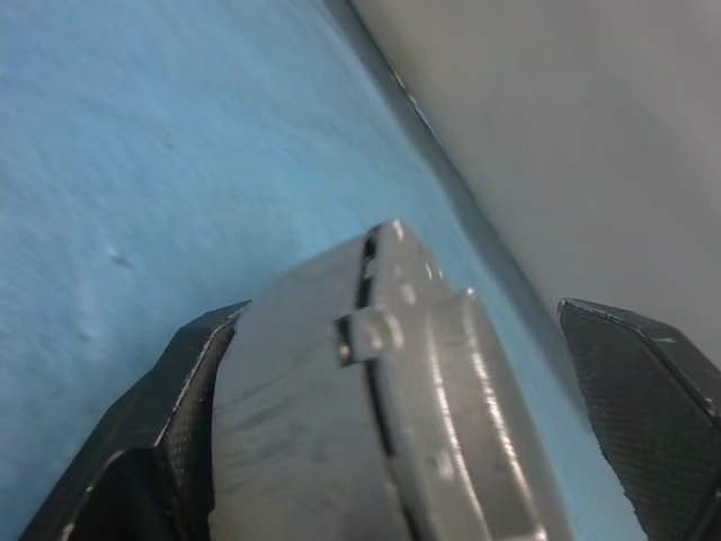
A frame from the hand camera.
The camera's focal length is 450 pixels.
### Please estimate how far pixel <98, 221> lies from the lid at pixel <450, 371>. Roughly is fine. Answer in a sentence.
Pixel <98, 221> and the lid at pixel <450, 371> are 90 mm apart.

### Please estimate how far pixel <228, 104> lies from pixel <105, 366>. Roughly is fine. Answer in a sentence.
Pixel <228, 104> and pixel <105, 366> are 143 mm apart.

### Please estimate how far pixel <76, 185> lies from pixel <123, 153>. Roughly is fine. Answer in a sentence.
Pixel <76, 185> and pixel <123, 153> are 23 mm apart.

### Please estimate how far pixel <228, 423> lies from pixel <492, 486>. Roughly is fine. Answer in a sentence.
Pixel <228, 423> and pixel <492, 486> are 39 mm apart.

